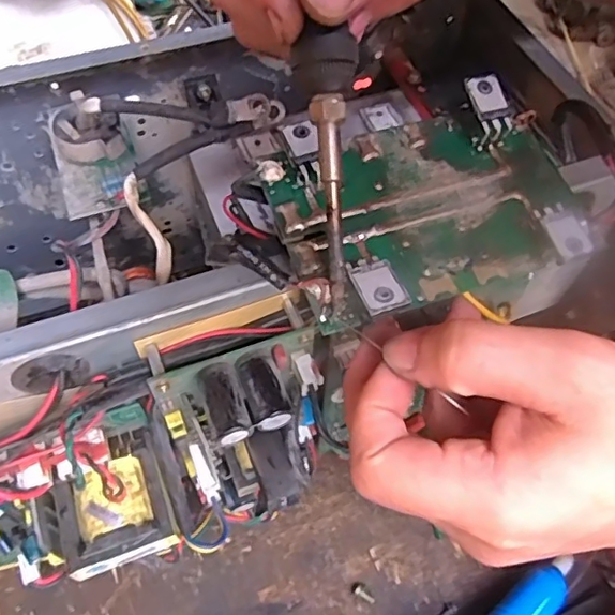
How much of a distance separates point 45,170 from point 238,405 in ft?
0.789

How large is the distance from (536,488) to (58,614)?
1.048 feet

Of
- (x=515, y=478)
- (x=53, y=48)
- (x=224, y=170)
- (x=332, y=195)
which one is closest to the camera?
(x=515, y=478)

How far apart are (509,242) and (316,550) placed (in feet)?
0.809

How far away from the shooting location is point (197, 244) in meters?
0.506

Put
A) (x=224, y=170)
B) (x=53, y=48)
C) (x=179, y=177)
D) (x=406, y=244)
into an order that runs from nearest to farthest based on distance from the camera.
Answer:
(x=406, y=244)
(x=224, y=170)
(x=179, y=177)
(x=53, y=48)

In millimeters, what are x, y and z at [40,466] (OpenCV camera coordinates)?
(-108, 64, 245)

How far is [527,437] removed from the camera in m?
0.182

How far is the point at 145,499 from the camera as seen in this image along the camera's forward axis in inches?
10.23

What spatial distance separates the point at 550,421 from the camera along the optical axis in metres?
0.183

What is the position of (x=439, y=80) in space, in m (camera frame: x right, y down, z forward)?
(0.083, -0.143, 0.383)

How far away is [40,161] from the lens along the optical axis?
38.4cm

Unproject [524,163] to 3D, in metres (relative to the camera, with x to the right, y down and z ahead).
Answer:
(0.095, -0.063, 0.266)

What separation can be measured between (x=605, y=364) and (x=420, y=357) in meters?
0.056

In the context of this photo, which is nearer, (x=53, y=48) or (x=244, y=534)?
(x=244, y=534)

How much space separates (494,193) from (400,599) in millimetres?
263

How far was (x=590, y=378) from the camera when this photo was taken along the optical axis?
0.180 m

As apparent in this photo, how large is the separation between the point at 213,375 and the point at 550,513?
13.5cm

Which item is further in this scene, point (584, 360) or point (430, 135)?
point (430, 135)

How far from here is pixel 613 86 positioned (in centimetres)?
184.2

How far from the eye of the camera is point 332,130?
0.209 m

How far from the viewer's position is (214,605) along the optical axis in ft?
1.227

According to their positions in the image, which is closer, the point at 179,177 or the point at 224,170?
the point at 224,170
